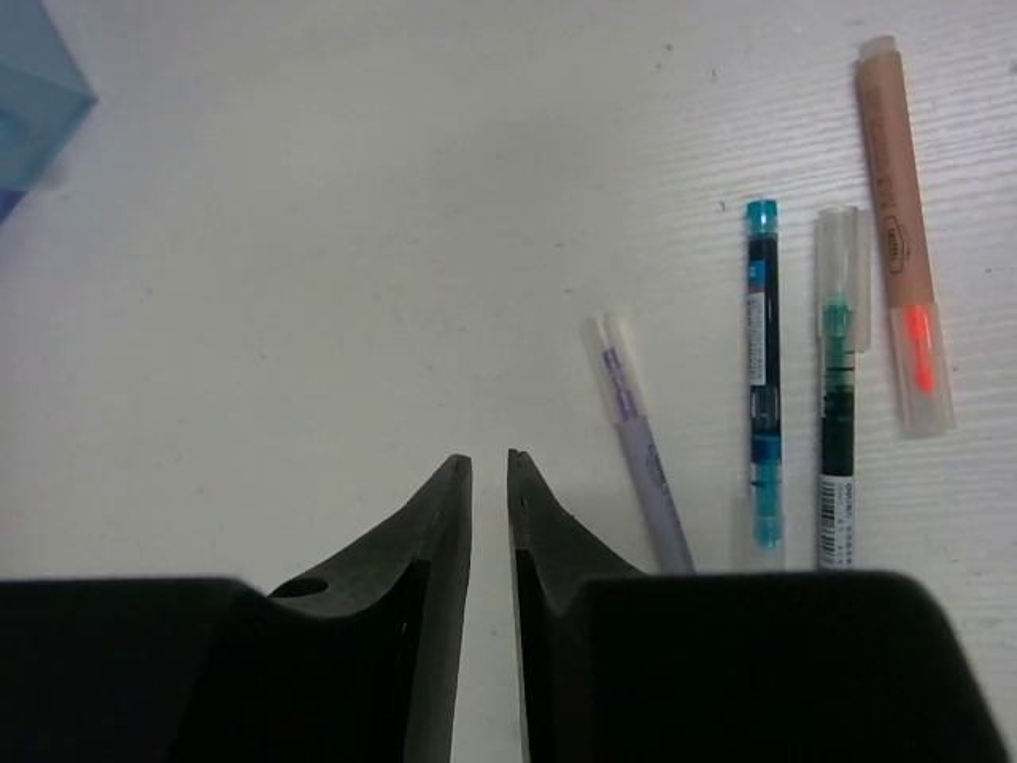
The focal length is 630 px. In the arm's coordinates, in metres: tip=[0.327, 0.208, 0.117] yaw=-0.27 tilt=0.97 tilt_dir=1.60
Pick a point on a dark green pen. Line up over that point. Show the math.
Dark green pen: pixel (842, 234)
Spot straight below the gripper: (593, 444)
Offset right in the picture ≈ 0.083 m
Offset up in the picture ≈ 0.067 m
Picture right, in the arm's axes = (cos(yaw), sin(yaw)) = (cos(-0.27), sin(-0.27)) = (0.964, -0.267)
Picture up, in the arm's axes = (-sin(yaw), cos(yaw)) = (0.267, 0.964)
Move = offset right × picture right + offset up × picture up = 0.083 × (0.964, -0.267) + 0.067 × (0.267, 0.964) = (0.098, 0.042) m
New position = tip + move = (0.327, 0.208) + (0.098, 0.042) = (0.425, 0.250) m
Length of the move = √(0.098² + 0.042²) = 0.107 m
Lined up before moving (within 0.02 m)? 0.107 ≥ 0.02, so no
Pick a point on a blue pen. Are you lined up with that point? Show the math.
Blue pen: pixel (765, 293)
Spot straight below the gripper: (593, 444)
Offset right in the picture ≈ 0.061 m
Offset up in the picture ≈ 0.050 m
Picture right, in the arm's axes = (cos(yaw), sin(yaw)) = (cos(-0.27), sin(-0.27)) = (0.964, -0.267)
Picture up, in the arm's axes = (-sin(yaw), cos(yaw)) = (0.267, 0.964)
Move = offset right × picture right + offset up × picture up = 0.061 × (0.964, -0.267) + 0.050 × (0.267, 0.964) = (0.072, 0.032) m
New position = tip + move = (0.327, 0.208) + (0.072, 0.032) = (0.399, 0.240) m
Length of the move = √(0.072² + 0.032²) = 0.079 m
Lined up (within 0.02 m)? 0.079 ≥ 0.02, so no
